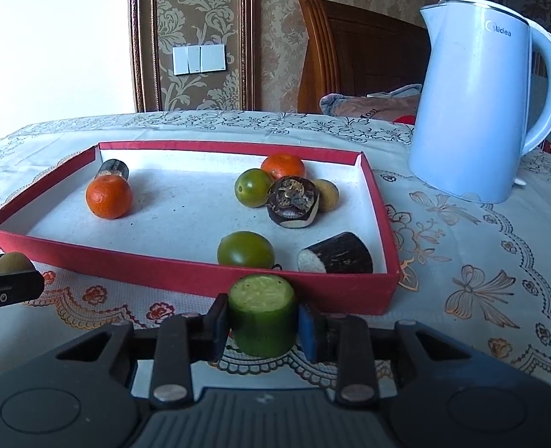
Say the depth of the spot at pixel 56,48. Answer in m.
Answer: 0.665 m
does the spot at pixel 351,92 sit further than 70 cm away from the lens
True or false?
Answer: true
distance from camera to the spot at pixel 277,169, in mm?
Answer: 289 mm
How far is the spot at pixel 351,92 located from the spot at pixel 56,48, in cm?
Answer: 109.4 cm
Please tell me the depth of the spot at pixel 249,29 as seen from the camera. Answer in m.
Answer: 0.937 m
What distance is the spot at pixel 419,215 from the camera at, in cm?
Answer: 28.3 cm
